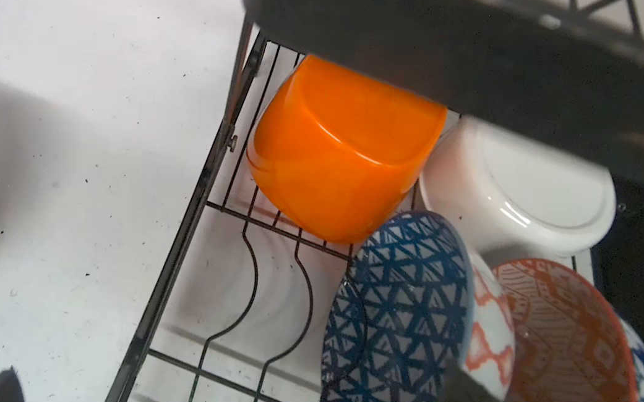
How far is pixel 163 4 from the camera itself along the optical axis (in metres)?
0.344

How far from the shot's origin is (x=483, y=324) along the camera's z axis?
18.9 centimetres

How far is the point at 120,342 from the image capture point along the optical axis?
0.241m

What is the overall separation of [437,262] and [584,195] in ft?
0.348

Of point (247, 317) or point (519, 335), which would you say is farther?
point (519, 335)

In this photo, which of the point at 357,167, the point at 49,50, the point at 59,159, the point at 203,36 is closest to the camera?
the point at 357,167

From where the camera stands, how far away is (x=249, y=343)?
0.268 metres

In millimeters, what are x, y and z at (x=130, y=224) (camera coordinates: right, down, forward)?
(-131, 15, 267)

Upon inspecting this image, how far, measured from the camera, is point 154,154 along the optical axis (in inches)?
11.46

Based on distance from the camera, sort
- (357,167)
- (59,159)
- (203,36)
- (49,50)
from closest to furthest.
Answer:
(357,167), (59,159), (49,50), (203,36)

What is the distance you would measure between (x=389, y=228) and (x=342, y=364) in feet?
0.267

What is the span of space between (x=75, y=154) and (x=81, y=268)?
7.9cm

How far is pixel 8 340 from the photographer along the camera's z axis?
0.220m

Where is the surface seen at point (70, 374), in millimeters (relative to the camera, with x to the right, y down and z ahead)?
(-145, 94, 226)

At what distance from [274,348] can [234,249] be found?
0.210 ft

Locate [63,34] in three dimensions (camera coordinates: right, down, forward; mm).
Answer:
(-215, -129, 301)

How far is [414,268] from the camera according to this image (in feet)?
0.907

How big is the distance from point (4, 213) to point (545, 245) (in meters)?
0.337

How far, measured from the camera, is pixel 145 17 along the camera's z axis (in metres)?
0.334

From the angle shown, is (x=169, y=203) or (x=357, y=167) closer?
(x=357, y=167)

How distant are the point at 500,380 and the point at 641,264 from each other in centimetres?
18.3

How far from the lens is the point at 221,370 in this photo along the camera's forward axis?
0.843ft

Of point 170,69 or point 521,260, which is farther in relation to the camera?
point 170,69
